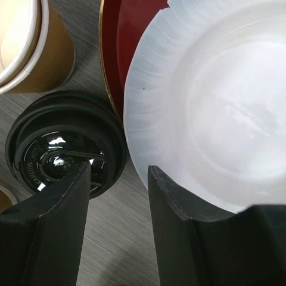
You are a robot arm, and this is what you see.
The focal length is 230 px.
Question: In this image, is the white plate at column 229, row 119 less than 8.7 inches from the tips of the fingers? True or false?
Answer: True.

Question: What's the approach-axis offset to the red plate at column 128, row 41 from the fingertips? Report lengths in inches.
Answer: 4.4

Question: Can you confirm the jaws are lined up with the red plate at column 128, row 41 to within 0.6 inches? True or false?
Answer: False.

